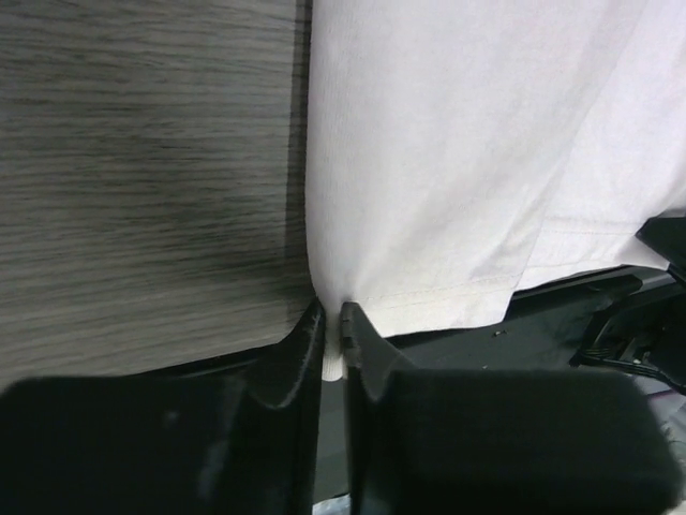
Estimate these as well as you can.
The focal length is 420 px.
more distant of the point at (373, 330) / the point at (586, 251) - The point at (586, 251)
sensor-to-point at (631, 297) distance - 28 centimetres
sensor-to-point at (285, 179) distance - 12 centimetres
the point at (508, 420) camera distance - 3 centimetres
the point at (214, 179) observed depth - 11 centimetres
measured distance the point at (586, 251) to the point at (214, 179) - 19 centimetres
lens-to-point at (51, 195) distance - 10 centimetres
